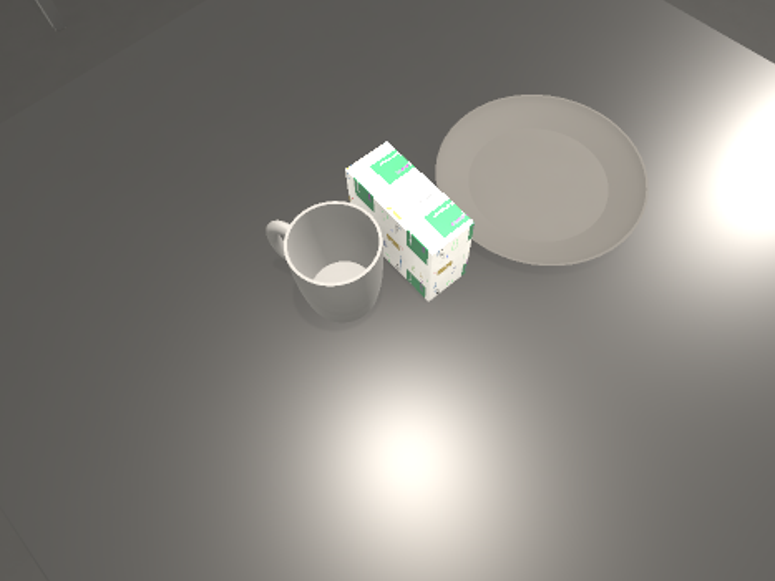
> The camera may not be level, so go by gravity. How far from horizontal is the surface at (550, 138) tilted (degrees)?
~1 deg
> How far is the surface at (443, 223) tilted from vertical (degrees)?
~90 deg
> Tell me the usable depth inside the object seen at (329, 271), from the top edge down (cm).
~8cm
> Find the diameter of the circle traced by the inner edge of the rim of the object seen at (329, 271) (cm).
~7cm
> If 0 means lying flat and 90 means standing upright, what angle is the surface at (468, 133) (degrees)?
~23 deg
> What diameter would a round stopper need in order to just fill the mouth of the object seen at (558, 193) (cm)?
~18cm
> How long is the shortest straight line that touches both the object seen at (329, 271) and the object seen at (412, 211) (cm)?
~1cm
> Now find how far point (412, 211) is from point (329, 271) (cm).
~10cm
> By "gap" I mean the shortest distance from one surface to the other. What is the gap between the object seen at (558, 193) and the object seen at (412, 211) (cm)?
~2cm
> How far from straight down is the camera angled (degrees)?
~27 deg
